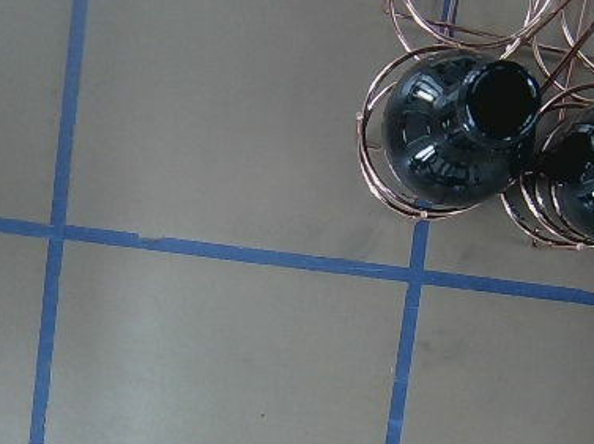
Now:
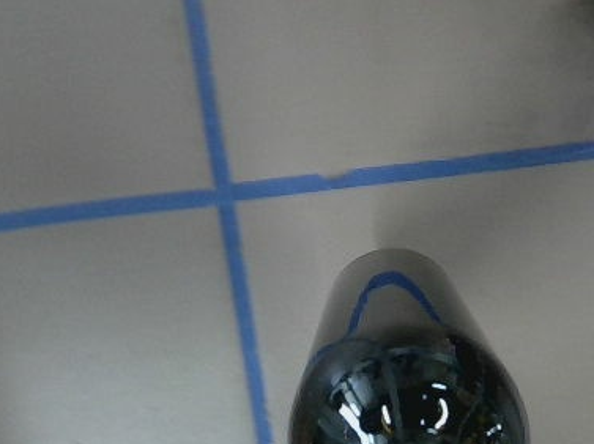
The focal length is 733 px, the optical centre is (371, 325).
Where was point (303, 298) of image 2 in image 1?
[99, 329]
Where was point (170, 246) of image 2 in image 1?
[3, 260]
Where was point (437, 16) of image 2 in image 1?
[257, 136]
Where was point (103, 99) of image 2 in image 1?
out of view
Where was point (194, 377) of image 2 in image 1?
out of view
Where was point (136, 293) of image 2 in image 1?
out of view
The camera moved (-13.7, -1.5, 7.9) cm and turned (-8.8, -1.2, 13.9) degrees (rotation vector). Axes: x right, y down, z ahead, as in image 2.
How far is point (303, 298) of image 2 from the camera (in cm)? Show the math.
Match in image 1: (99, 329)
Lens distortion: small
Without the rotation = (99, 329) rotated by (8.8, 1.2, -13.9) degrees = (110, 281)
Disparity in x = 110 - 303 = -193 px
Pixels from centre = 110 - 371 = -261 px
Depth = (focal length × move right - pixels from centre × move ahead) / disparity = (733 × (-13.7) - (-261) × 7.9) / (-193) = (-10042.1 - (-2061.9)) / (-193) = -7980.2 / (-193) = 41.3 cm
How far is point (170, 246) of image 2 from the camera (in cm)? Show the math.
Match in image 1: (3, 260)
Lens distortion: small
Without the rotation = (3, 260) rotated by (8.8, 1.2, -13.9) degrees = (-2, 237)
Disparity in x = -2 - 170 = -172 px
Pixels from centre = -2 - 371 = -373 px
Depth = (focal length × move right - pixels from centre × move ahead) / disparity = (733 × (-13.7) - (-373) × 7.9) / (-172) = (-10042.1 - (-2946.7)) / (-172) = -7095.4 / (-172) = 41.3 cm
